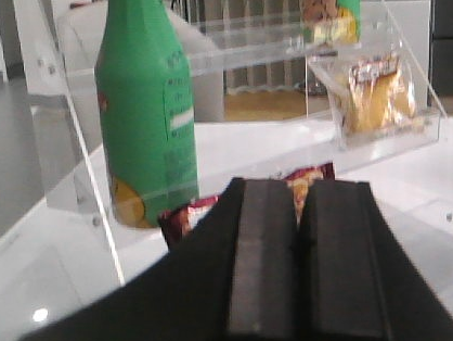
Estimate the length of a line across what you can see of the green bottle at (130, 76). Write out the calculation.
Actual span ≈ 6.2 cm
Opposite edges: (97, 80), (188, 70)
Apparent span = √((188 - 97)² + (80 - 70)²) = 92 px
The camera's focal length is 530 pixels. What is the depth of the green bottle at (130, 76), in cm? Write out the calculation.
Depth = focal length × actual span / apparent span = 530 × 6.2 / 92 = 35.7 cm
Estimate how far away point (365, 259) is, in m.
0.086
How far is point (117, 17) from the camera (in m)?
0.364
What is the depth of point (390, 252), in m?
0.089
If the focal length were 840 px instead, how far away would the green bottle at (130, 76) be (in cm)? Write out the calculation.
Depth = focal length × actual span / apparent span = 840 × 6.2 / 92 = 56.6 cm
